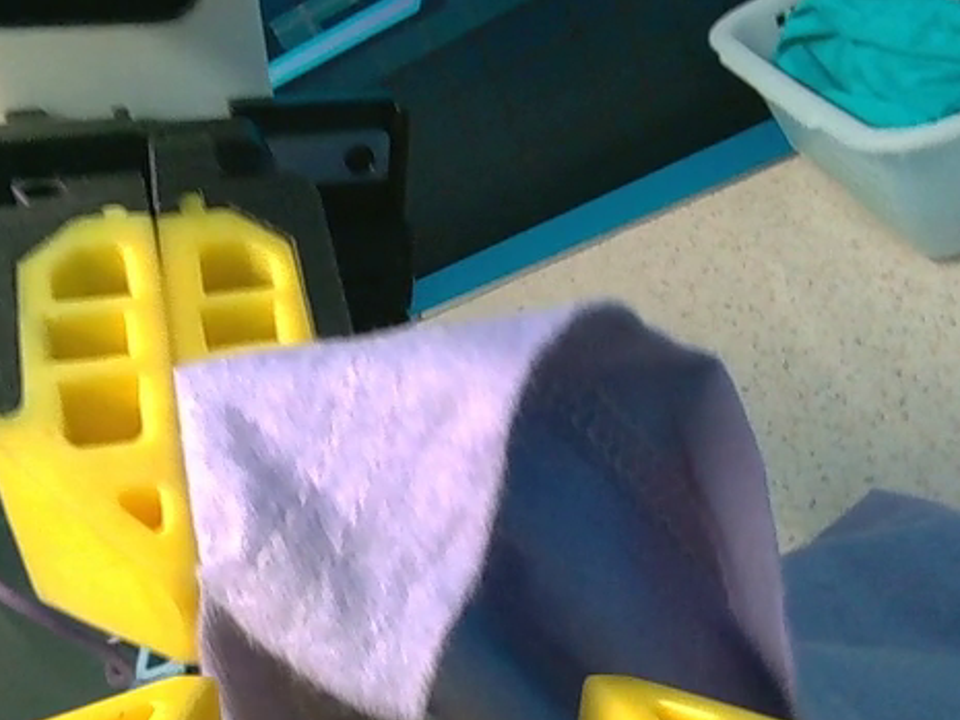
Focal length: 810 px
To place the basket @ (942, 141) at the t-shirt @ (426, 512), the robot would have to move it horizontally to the left in the image.
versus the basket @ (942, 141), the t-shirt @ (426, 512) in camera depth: closer
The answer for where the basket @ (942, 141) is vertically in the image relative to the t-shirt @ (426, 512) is up.
